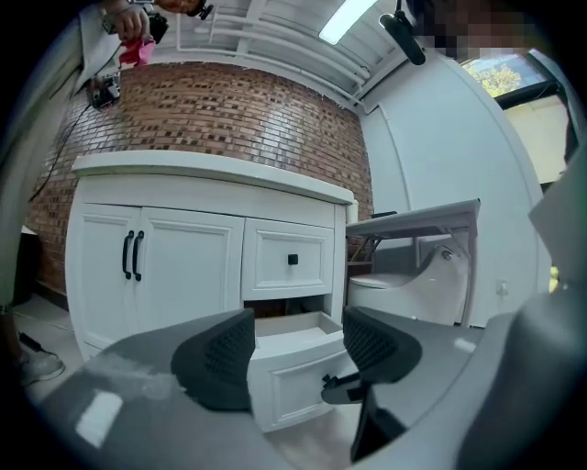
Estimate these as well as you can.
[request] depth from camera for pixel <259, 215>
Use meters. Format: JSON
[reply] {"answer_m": 0.368}
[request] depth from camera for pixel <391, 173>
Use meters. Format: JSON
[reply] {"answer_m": 1.044}
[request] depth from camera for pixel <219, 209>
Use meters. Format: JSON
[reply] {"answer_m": 0.328}
